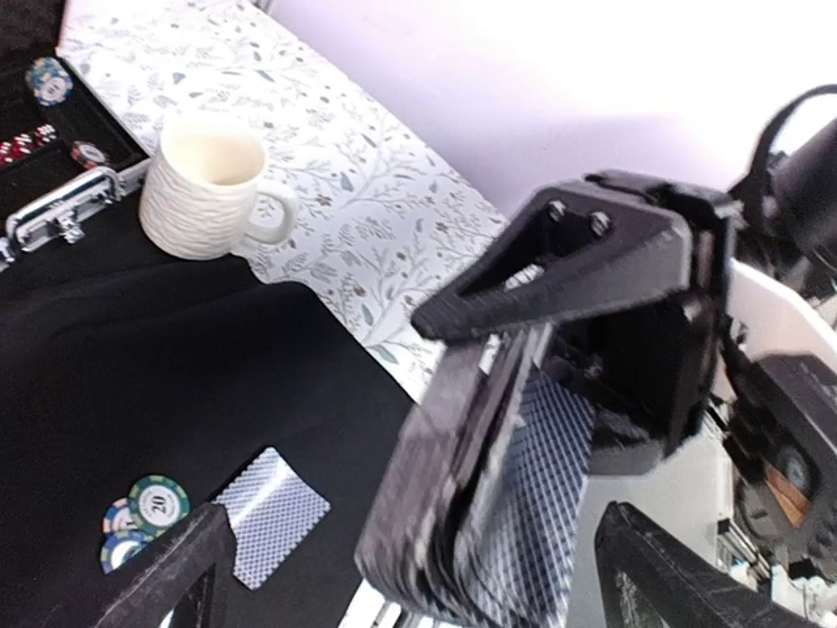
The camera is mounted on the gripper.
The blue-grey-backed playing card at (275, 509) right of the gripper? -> no
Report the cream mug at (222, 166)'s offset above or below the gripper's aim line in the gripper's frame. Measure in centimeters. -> 4.9 up
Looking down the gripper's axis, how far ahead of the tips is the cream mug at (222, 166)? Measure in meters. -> 0.293
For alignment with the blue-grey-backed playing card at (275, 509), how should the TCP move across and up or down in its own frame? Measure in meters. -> 0.096 left, then 0.155 down
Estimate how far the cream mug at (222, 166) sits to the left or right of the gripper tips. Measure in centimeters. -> 16.2 left
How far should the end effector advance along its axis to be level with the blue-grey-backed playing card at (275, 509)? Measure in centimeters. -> 12.5
